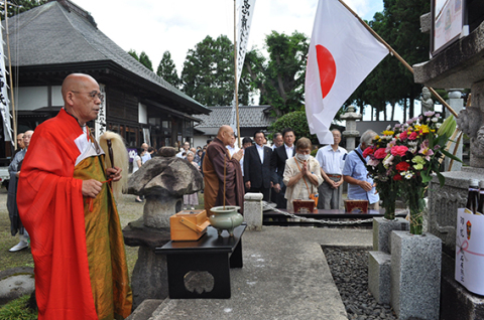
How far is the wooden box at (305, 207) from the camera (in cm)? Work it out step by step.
Endpoints: (293, 206), (314, 206)
Actual size: about 33.9 cm
Size in the image = 314 - 293 = 21 px
Focal length: about 330 px
Distance = focal length * actual size / size in the image = 330 * 33.9 / 21 = 532.7 cm
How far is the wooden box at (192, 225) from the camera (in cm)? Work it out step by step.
Endpoints: (169, 224), (209, 224)
Actual size: about 32.8 cm
Size in the image = 209 - 169 = 40 px
Distance = focal length * actual size / size in the image = 330 * 32.8 / 40 = 270.6 cm
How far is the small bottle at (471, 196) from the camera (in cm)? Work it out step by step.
Endpoints: (475, 179), (471, 211)
Actual size: about 20.7 cm
Size in the image = sqrt((475 - 471)^2 + (211 - 179)^2) = 32 px
Distance = focal length * actual size / size in the image = 330 * 20.7 / 32 = 213.5 cm
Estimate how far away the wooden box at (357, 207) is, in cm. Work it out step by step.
Endpoints: (344, 206), (368, 207)
Actual size: about 37.1 cm
Size in the image = sqrt((368 - 344)^2 + (207 - 206)^2) = 24 px
Distance = focal length * actual size / size in the image = 330 * 37.1 / 24 = 510.1 cm
